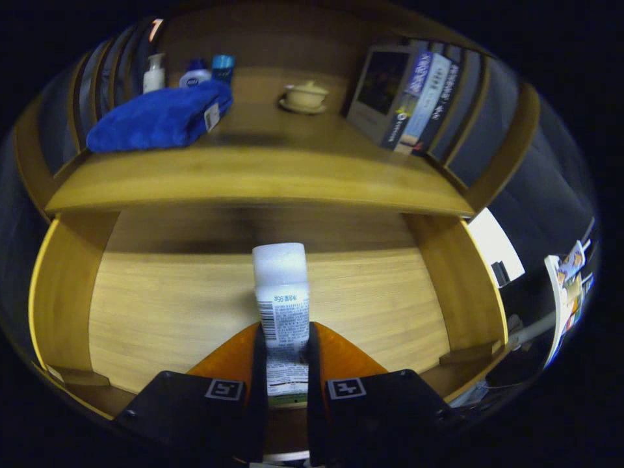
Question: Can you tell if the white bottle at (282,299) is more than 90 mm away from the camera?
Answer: yes

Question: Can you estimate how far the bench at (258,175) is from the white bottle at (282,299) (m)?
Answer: ~0.131 m

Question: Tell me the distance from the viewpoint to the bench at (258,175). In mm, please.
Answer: ~186 mm

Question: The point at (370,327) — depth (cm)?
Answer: ~23.1 cm

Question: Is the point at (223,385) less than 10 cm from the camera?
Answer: yes

